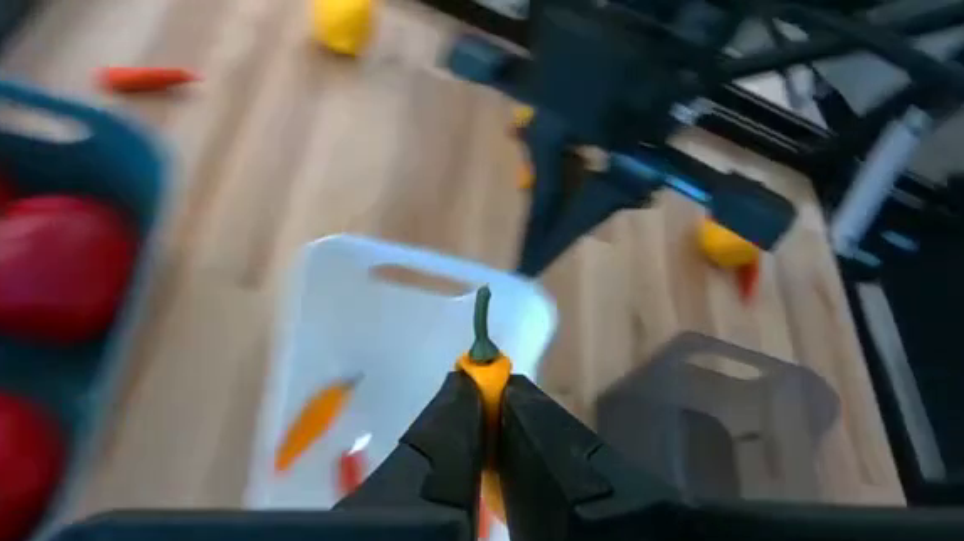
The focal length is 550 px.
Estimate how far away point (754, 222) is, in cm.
21.8
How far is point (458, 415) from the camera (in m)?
0.083
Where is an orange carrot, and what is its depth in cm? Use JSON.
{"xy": [120, 78], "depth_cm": 33.8}
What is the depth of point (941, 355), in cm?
61.9
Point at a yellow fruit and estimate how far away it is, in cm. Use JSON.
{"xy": [729, 251], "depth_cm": 47.5}
